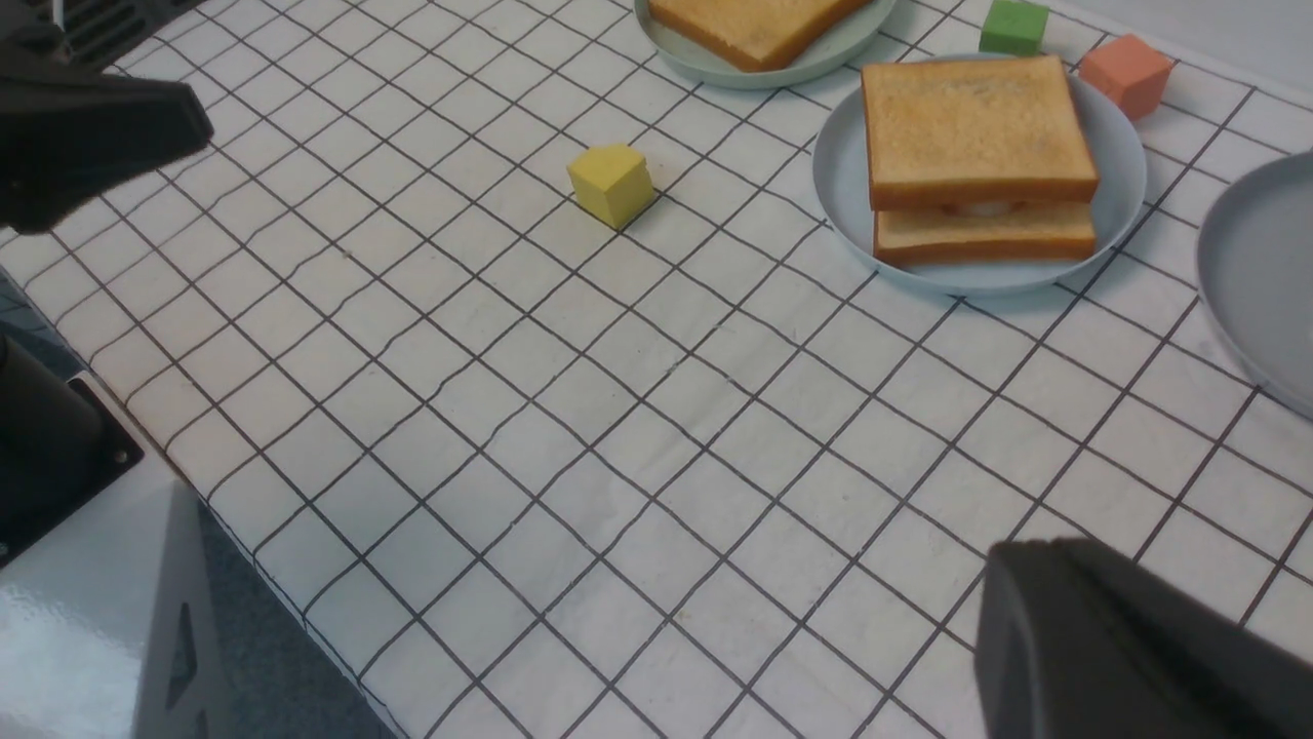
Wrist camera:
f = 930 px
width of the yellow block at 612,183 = 1.9 in.
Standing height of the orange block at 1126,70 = 1.3 in.
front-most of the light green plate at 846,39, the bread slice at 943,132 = The bread slice.
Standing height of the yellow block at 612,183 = 1.4 in.
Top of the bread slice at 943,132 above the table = 2.0 in.
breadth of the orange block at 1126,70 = 1.9 in.
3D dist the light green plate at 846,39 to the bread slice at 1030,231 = 8.5 in.
